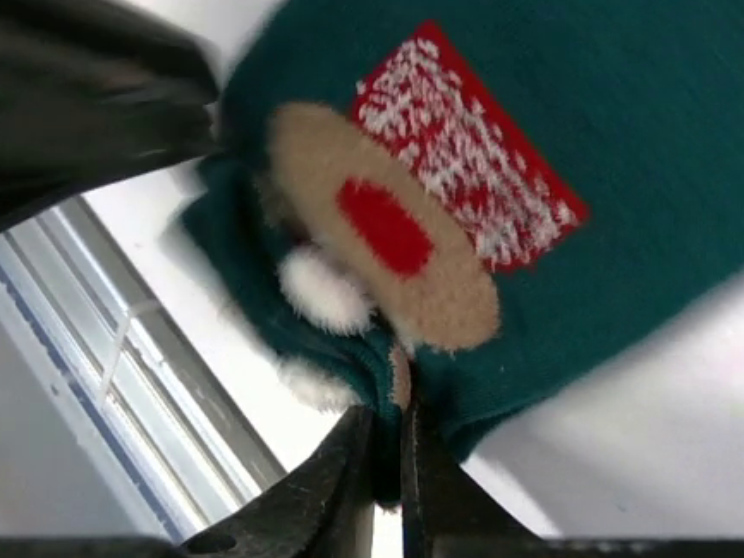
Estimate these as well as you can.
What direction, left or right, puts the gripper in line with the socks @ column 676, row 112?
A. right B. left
A. right
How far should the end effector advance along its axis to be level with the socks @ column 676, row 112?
1.0 centimeters.
